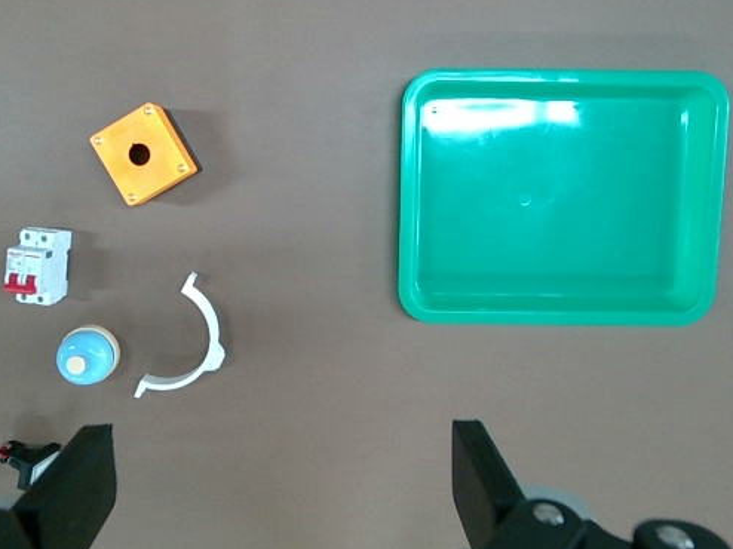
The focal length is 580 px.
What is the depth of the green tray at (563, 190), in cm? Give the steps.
Actual span: about 33.5 cm
Edges: (401, 195), (722, 199)
Span in pixels = sqrt((722 - 401)^2 + (199 - 195)^2) = 321 px
Depth = focal length * actual span / span in pixels = 580 * 33.5 / 321 = 60.5 cm
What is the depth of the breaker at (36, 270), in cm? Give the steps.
Actual span: about 7.8 cm
Edges: (34, 303), (40, 227)
Span in pixels = sqrt((40 - 34)^2 + (303 - 227)^2) = 76 px
Depth = focal length * actual span / span in pixels = 580 * 7.8 / 76 = 59.5 cm
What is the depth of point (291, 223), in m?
0.63
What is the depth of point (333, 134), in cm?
61.7
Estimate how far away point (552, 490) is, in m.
0.65
